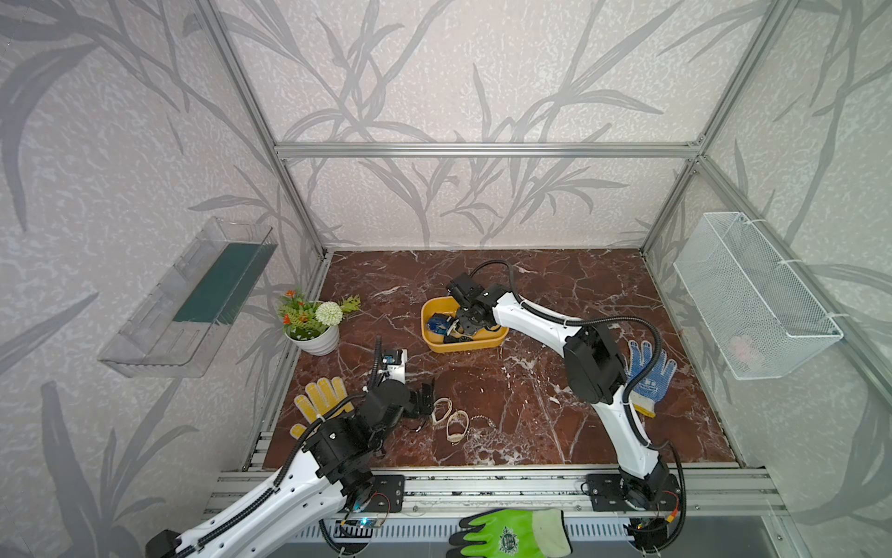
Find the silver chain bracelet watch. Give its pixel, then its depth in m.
(491, 422), 0.844 m
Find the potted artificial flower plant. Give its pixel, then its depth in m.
(314, 328), 0.901 m
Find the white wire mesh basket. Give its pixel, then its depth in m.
(750, 321), 0.799 m
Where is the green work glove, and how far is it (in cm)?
(497, 533), 69.0 cm
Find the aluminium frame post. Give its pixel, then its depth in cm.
(217, 25), 73.1 cm
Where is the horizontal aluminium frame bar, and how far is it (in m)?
(659, 149), 0.956 m
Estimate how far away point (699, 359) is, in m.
1.002
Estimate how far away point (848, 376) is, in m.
0.616
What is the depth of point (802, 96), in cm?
69.6
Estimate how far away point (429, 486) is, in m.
0.776
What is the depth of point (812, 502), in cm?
67.9
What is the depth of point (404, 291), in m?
1.117
